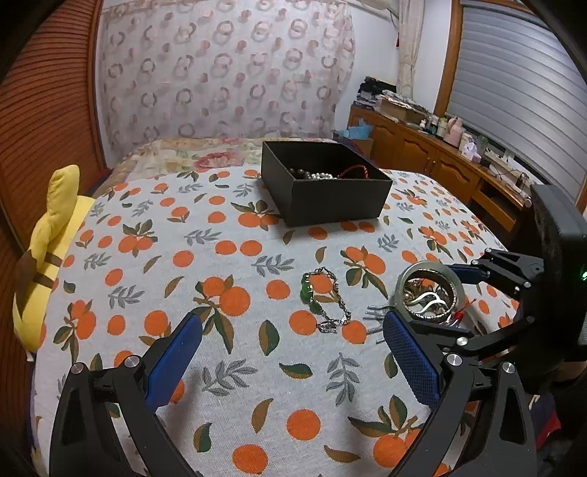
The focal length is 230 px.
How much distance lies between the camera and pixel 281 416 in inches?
4.38

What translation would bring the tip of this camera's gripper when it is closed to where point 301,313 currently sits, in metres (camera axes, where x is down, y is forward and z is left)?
(0.014, 0.039, -0.007)

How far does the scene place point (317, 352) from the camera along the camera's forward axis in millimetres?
148

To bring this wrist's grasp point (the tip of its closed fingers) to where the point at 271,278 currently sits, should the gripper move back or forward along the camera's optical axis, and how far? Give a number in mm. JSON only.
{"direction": "forward", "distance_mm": 60}

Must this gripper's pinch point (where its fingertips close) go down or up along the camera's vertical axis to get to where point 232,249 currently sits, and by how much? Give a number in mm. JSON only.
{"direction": "up", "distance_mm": 35}

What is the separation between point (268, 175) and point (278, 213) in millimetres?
60

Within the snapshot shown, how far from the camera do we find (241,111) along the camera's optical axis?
1.703m

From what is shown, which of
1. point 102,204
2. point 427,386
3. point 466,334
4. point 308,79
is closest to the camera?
point 427,386

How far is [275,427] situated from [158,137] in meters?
2.187

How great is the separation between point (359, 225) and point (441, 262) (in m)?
0.117

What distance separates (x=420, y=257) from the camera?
0.779ft

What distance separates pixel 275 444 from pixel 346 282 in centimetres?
14.5

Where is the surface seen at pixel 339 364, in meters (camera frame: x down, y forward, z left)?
(0.080, 0.142, -0.033)

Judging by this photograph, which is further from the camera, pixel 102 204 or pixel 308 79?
pixel 308 79

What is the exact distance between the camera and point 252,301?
17.2 centimetres

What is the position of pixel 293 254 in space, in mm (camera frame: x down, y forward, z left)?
(5, 214, 0)

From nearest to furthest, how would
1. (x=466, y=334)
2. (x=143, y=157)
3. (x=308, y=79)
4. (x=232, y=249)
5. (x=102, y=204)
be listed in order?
1. (x=466, y=334)
2. (x=232, y=249)
3. (x=102, y=204)
4. (x=143, y=157)
5. (x=308, y=79)

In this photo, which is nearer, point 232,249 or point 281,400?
point 281,400

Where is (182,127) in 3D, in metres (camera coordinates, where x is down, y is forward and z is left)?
(-1.074, 1.603, 0.975)

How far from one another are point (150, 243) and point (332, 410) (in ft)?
0.718

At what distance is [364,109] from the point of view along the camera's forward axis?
1.803 m

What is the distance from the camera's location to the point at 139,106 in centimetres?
129.6

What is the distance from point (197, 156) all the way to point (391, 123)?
1523 mm

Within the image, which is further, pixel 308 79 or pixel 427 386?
pixel 308 79

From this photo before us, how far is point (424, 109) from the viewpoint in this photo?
136.9cm

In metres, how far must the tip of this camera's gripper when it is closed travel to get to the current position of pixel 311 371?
0.049

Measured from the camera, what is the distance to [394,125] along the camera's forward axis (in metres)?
1.522
